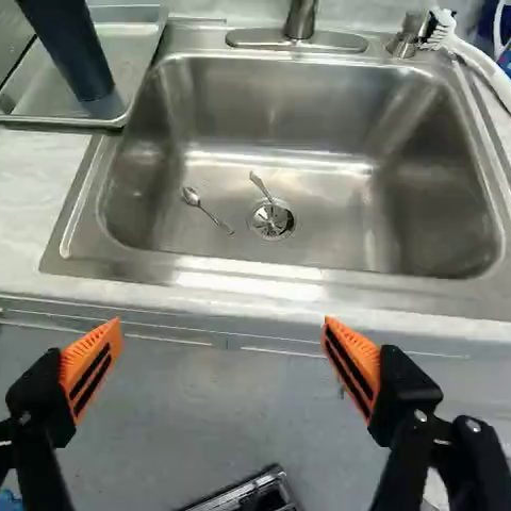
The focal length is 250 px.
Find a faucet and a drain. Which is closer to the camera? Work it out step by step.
Faucet: at (300, 21), depth ≈ 40.8 cm
Drain: at (272, 220), depth ≈ 57.5 cm
Compare the depths: 40.8 < 57.5
Answer: faucet
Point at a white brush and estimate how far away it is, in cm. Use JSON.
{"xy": [445, 37], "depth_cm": 41.3}
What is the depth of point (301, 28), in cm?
41.6
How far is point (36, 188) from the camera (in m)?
0.364
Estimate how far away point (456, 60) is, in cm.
42.7
